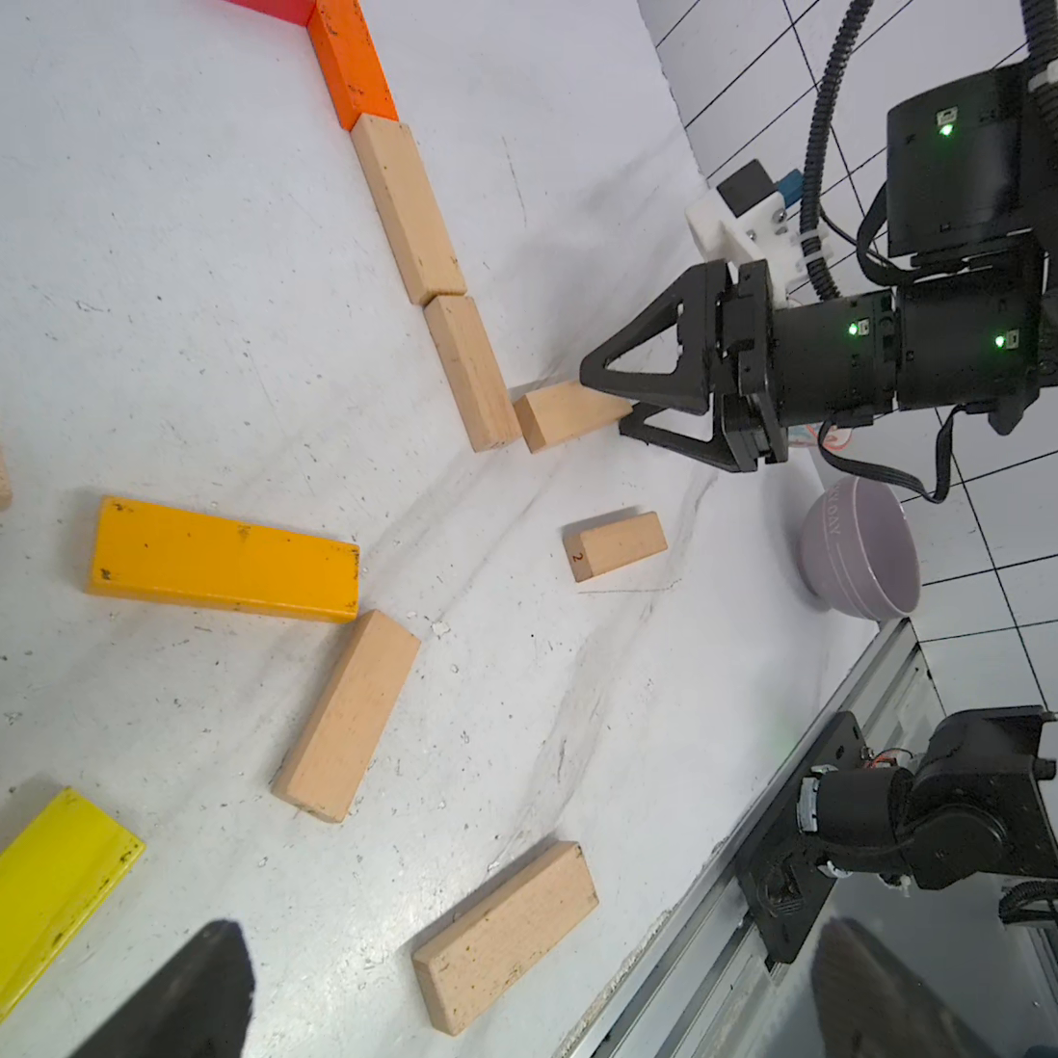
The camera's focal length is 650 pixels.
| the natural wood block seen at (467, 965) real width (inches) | 1.4 |
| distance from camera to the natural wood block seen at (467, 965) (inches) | 10.0 |
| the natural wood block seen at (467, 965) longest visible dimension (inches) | 3.5 |
